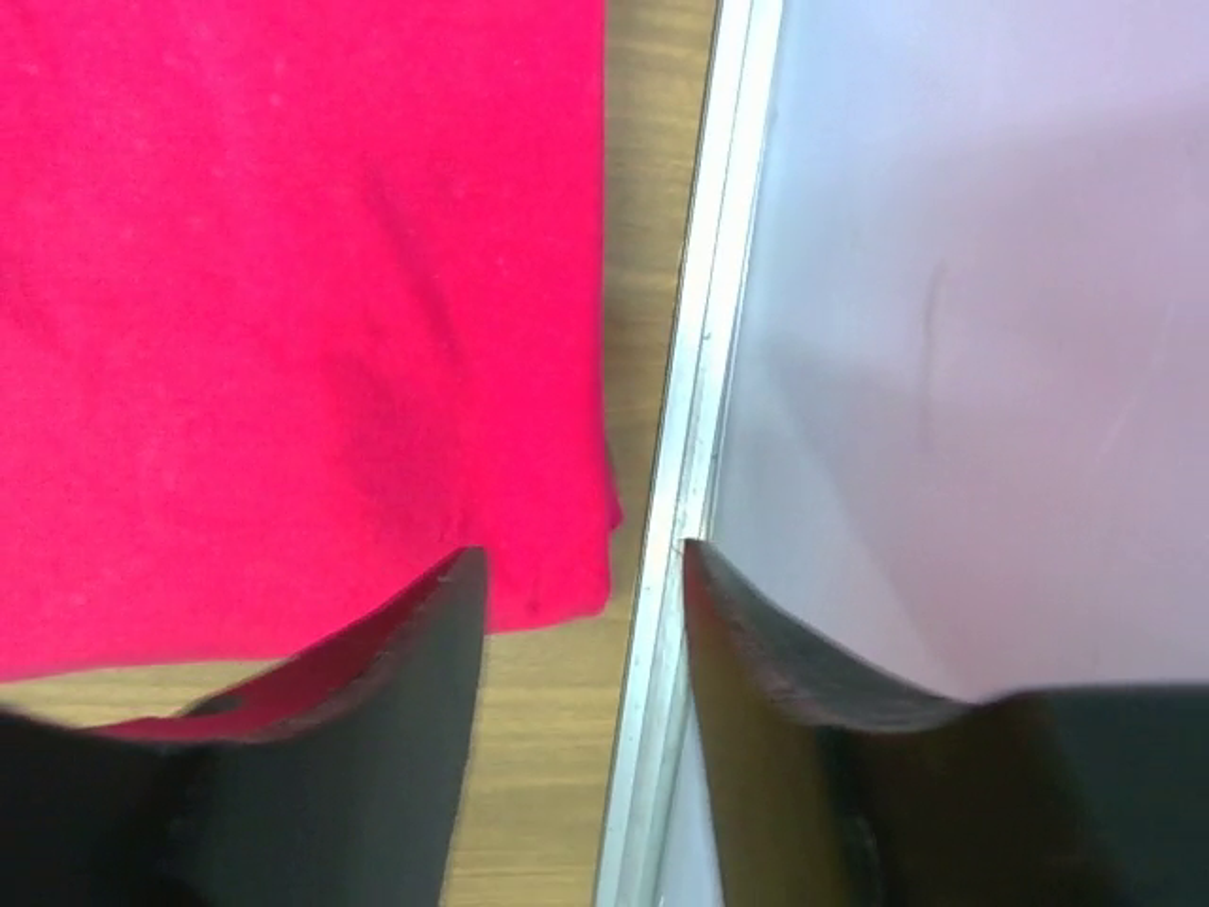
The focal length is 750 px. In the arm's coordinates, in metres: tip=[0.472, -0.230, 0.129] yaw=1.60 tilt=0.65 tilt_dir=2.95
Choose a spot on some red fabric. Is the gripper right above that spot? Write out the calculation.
Red fabric: pixel (299, 227)
Going straight down, the gripper lands at: (551, 467)
Gap right in the picture ≈ -0.062 m
Gap up in the picture ≈ 0.067 m
Picture right, in the arm's axes = (cos(yaw), sin(yaw)) = (cos(1.60), sin(1.60)) = (-0.029, 1.000)
Picture up, in the arm's axes = (-sin(yaw), cos(yaw)) = (-1.000, -0.029)
Move = gap right · picture right + gap up · picture up = -0.062 · (-0.029, 1.000) + 0.067 · (-1.000, -0.029) = (-0.065, -0.064) m
Goal = tip + move = (0.472, -0.230) + (-0.065, -0.064) = (0.407, -0.294) m
Distance to move = √((-0.065)² + (-0.064)²) = 0.091 m
Lined up (within 0.02 m)? 0.091 ≥ 0.02, so no
